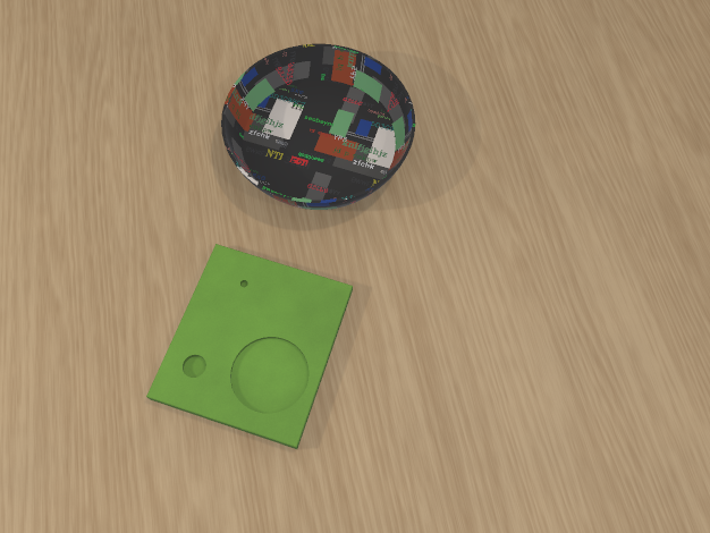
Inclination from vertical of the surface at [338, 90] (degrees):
90
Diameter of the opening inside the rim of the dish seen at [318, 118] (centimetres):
13.1
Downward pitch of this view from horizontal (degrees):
66
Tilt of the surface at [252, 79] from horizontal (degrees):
73
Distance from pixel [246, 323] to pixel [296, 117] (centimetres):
16.7
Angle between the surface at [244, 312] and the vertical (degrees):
90
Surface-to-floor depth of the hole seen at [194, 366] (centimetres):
0.4
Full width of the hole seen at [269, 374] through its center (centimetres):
4.9
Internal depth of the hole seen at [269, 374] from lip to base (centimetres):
0.3
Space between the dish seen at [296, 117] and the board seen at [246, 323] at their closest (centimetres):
4.1
